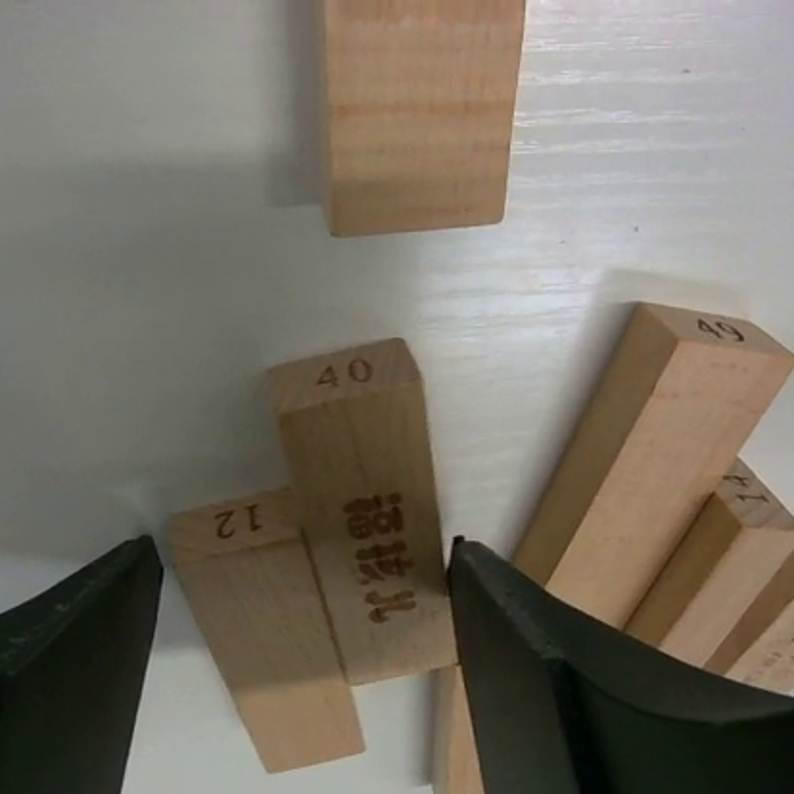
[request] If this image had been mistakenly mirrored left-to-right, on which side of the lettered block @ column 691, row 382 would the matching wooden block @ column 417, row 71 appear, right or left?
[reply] right
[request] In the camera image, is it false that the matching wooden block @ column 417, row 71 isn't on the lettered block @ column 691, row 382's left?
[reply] yes
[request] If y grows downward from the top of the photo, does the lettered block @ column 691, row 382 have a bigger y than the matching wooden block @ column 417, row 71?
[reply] yes
